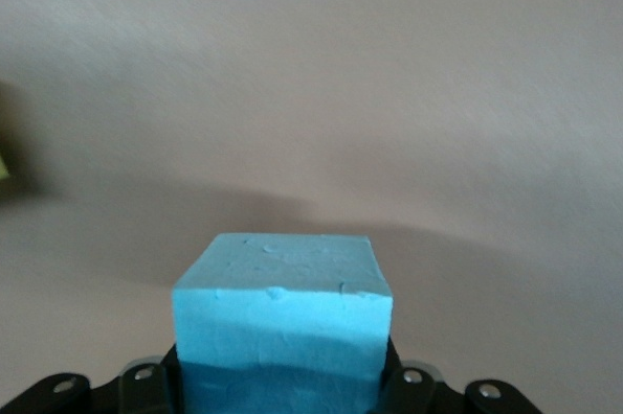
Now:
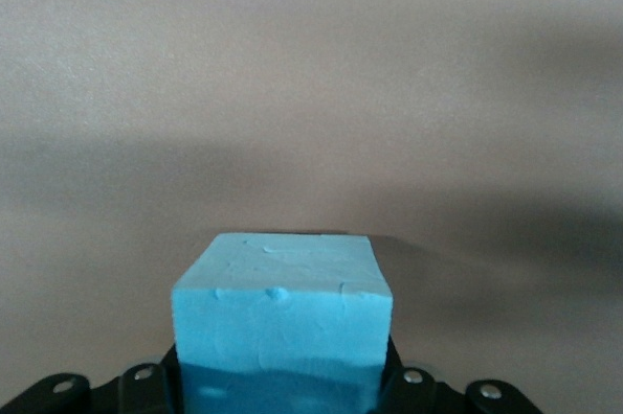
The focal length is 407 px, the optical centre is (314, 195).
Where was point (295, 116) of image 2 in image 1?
[564, 383]
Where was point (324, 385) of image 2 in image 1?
moved
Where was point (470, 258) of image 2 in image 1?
out of view
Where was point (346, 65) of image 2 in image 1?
[609, 357]
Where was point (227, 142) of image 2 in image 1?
hidden
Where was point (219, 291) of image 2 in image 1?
moved
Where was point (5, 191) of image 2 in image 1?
hidden
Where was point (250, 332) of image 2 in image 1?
moved
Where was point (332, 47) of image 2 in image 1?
[603, 345]
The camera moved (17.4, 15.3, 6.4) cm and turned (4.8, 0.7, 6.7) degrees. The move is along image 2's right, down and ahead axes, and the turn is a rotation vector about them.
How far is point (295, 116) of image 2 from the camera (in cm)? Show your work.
In image 1: (564, 383)
Lens distortion: small
Without the rotation = (564, 383) rotated by (-4.8, -0.7, -6.7) degrees = (590, 393)
Parallax in x = 590 - 295 = 295 px
Pixels from centre = 590 - 314 = 276 px
Depth = (focal length × move right - pixels from centre × move ahead) / parallax = (407 × 17.4 - 276 × 6.4) / 295 = (7081.8 - 1766.4) / 295 = 5315.4 / 295 = 18.0 cm
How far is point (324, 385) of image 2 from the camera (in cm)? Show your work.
In image 1: it moved, so can't triangulate
Depth by eye ≈ 11.7 cm
